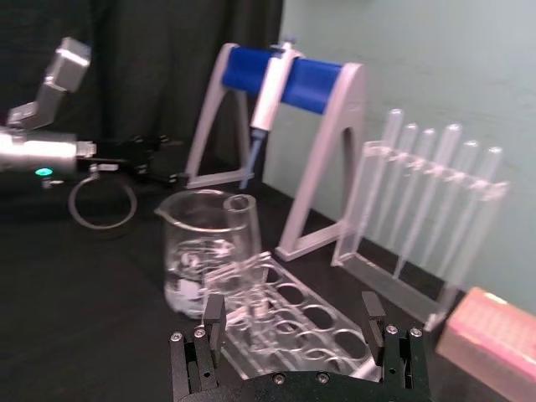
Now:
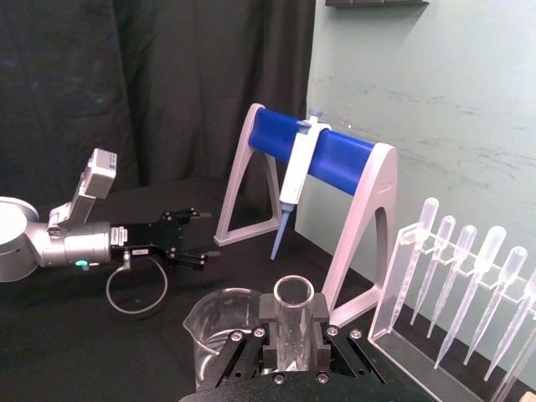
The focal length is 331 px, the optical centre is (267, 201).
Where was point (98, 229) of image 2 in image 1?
[64, 138]
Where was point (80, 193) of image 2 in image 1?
[48, 82]
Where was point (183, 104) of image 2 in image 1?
[153, 55]
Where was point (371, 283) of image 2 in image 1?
[336, 222]
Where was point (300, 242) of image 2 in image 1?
[268, 189]
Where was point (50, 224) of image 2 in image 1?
[11, 121]
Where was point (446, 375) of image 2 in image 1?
[404, 286]
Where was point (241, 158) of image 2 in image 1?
[213, 99]
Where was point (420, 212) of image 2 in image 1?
hidden
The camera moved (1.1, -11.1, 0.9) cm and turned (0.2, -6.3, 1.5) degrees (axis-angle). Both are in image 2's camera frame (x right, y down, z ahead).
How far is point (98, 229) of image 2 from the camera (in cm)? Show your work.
In image 1: (64, 138)
Lens distortion: small
Corrected for the turn = (64, 138) rotated by (-0.2, 6.3, -1.5) degrees = (110, 147)
Parallax in y = 147 - 229 = -82 px
Pixels from centre = 147 - 201 = -54 px
Depth = (focal length * move down - pixels from centre * move ahead) / parallax = (331 * (-11.1) - (-54) * 0.9) / (-82) = (-3674.1 - (-48.6)) / (-82) = -3625.5 / (-82) = 44.2 cm
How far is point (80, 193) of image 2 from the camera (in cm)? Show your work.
In image 1: (48, 82)
Lens distortion: small
Corrected for the turn = (48, 82) rotated by (-0.2, 6.3, -1.5) degrees = (94, 96)
Parallax in y = 96 - 193 = -97 px
Pixels from centre = 96 - 201 = -105 px
Depth = (focal length * move down - pixels from centre * move ahead) / parallax = (331 * (-11.1) - (-105) * 0.9) / (-97) = (-3674.1 - (-94.5)) / (-97) = -3579.6 / (-97) = 36.9 cm
